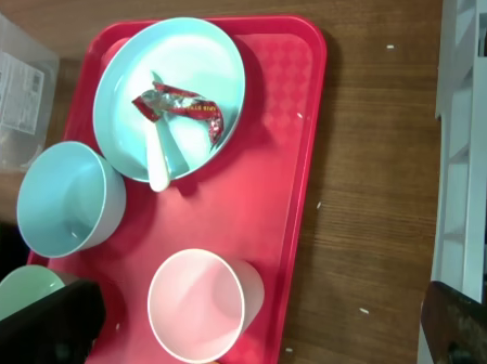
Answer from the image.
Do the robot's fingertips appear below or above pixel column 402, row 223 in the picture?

below

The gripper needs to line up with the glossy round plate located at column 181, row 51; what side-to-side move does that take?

9.0 cm left

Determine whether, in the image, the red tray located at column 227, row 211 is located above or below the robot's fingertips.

above

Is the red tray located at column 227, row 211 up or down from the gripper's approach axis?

down

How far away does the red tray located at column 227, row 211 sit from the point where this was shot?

34.4 cm

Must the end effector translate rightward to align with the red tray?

no

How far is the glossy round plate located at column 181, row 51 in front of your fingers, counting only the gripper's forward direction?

34.5 cm

